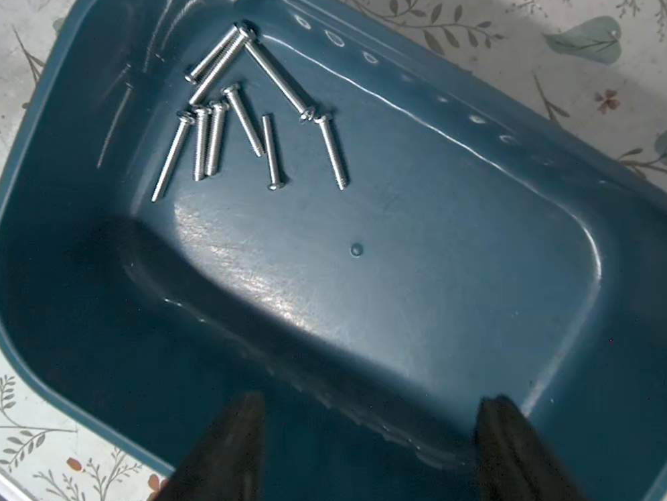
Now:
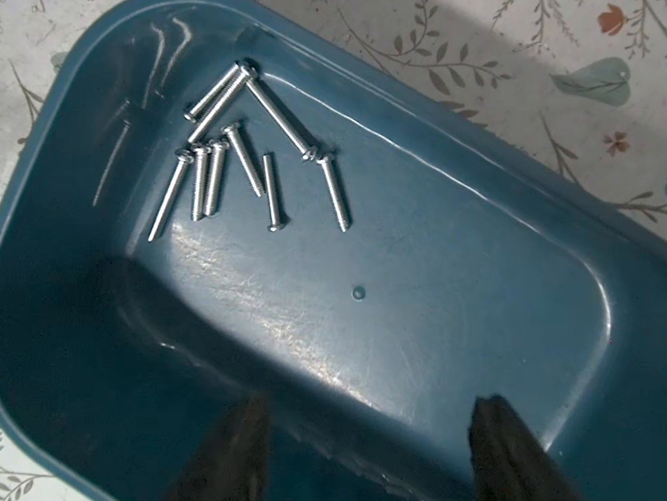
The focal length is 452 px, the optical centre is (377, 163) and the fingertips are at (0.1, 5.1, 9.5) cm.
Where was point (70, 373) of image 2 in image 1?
[79, 327]
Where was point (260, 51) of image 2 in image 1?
[258, 13]
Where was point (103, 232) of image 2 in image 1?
[107, 193]
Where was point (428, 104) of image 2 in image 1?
[430, 60]
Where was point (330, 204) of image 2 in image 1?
[328, 163]
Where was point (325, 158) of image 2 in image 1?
[322, 118]
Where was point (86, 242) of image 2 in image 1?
[91, 203]
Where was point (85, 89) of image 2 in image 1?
[86, 50]
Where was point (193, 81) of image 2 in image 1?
[192, 43]
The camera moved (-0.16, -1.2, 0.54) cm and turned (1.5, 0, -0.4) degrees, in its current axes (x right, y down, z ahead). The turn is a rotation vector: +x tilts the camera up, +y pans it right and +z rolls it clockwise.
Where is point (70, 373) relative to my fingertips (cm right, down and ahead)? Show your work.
Same point in image 1: (79, 327)
Lens distortion: small
Corrected for the turn = (79, 327) rotated by (-1.5, 0, 0.4) degrees = (75, 338)
Parallax in y = 338 − 373 = -35 px
Pixels from centre = 338 − 163 = 175 px
Depth = (focal length × move down − pixels from centre × move ahead) ÷ parallax = (452 × (-1.2) − 175 × 0.54) ÷ (-35) = (-542.4 − 94.5) ÷ (-35) = -636.9 ÷ (-35) = 18.2 cm
Right of the camera ≈ -12.4 cm
Down from the camera ≈ 7.9 cm
From the fingertips = (right, down, depth) − fingertips = (-12.4, 7.9, 18.2) − (0.1, 5.1, 9.5) = (-12.5, 2.8, 8.7) cm
Would the fingertips close on that exact spot? no
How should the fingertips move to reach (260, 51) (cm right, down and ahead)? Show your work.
Same point in image 1: (258, 13)
Lens distortion: small, but non-square pixels can throw off triangulation
Estimated depth ≈ 19.6 cm
Right of the camera ≈ -5.1 cm
Down from the camera ≈ -4.5 cm
From the fingertips = (right, down, depth) − fingertips = (-5.1, -4.5, 19.6) − (0.1, 5.1, 9.5) = (-5.2, -9.6, 10.1) cm
Would the fingertips close on that exact spot? no
